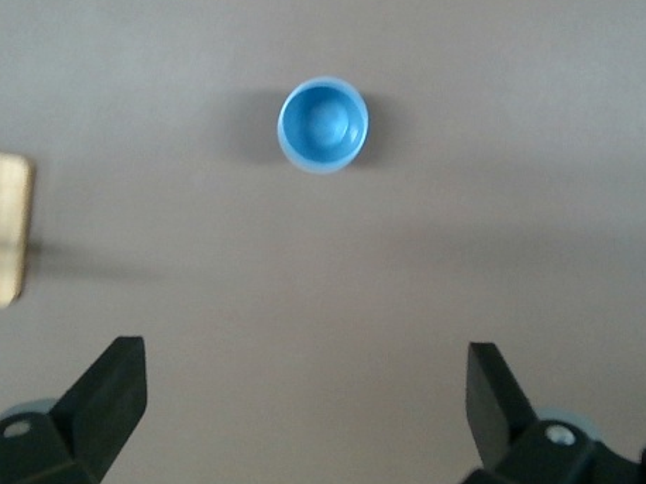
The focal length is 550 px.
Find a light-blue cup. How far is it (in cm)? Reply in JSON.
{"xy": [323, 120], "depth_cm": 57.5}
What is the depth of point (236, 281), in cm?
60.9
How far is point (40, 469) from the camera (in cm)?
9.5
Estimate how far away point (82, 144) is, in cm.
58.9
